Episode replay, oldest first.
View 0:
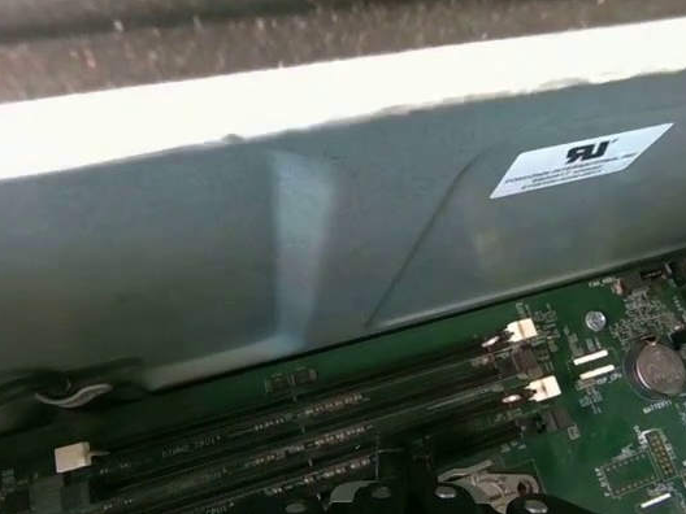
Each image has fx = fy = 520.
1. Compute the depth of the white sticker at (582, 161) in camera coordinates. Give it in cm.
8.9 cm
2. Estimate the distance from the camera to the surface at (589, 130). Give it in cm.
7.8 cm
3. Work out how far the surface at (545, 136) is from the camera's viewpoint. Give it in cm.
7.6 cm
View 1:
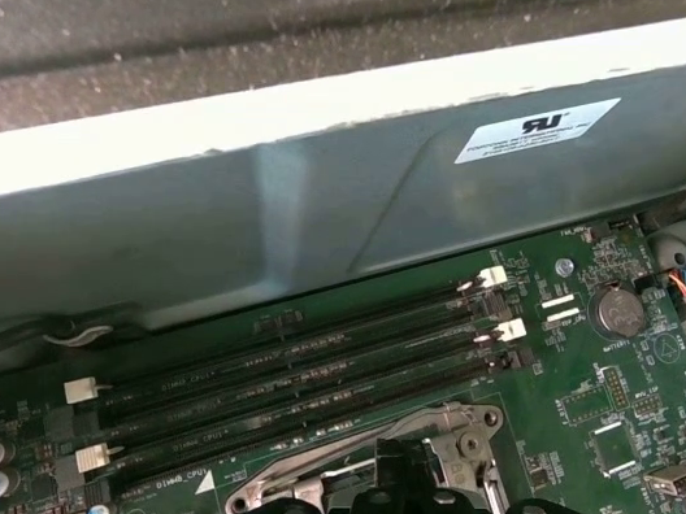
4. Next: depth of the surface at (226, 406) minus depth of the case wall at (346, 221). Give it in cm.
5.7 cm
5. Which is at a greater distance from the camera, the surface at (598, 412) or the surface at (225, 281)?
the surface at (598, 412)
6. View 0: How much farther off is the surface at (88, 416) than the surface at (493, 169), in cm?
8.2 cm
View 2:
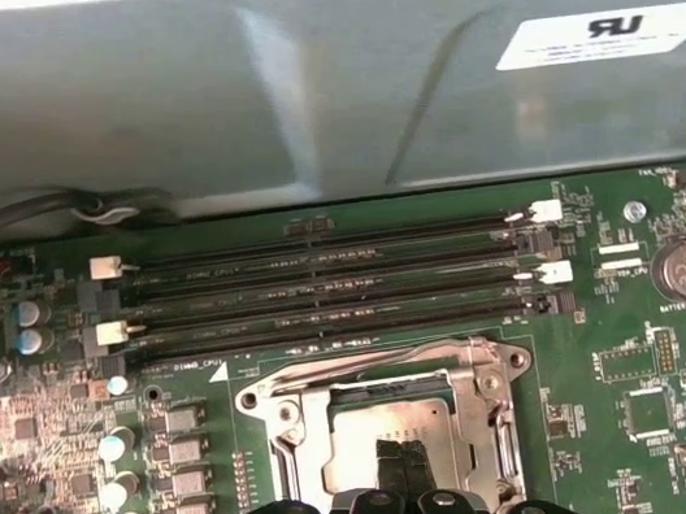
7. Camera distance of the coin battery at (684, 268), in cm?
17.5 cm
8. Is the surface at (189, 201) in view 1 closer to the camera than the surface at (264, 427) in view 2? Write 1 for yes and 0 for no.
1
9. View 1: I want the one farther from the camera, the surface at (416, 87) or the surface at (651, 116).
the surface at (651, 116)
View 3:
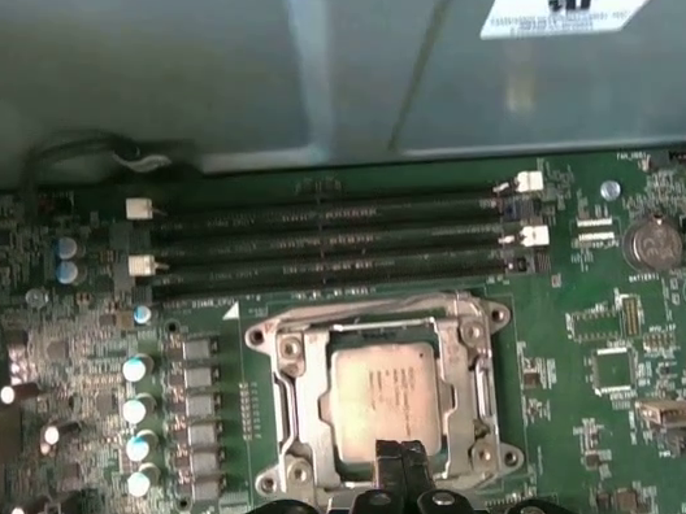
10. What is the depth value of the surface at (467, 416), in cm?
19.1 cm
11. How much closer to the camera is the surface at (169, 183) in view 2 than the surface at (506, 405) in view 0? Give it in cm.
2.4 cm
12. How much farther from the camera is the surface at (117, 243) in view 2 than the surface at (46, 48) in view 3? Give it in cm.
7.3 cm
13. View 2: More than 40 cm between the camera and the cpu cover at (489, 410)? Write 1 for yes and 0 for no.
0
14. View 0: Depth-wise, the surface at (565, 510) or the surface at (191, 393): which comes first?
the surface at (565, 510)
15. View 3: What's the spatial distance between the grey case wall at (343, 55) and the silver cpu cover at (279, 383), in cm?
12.5 cm
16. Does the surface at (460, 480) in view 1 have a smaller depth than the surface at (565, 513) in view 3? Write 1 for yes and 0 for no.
0
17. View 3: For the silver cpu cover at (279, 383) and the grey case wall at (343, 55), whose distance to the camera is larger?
the silver cpu cover
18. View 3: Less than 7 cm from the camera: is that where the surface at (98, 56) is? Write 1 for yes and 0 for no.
0
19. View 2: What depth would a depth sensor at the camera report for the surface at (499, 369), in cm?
17.3 cm
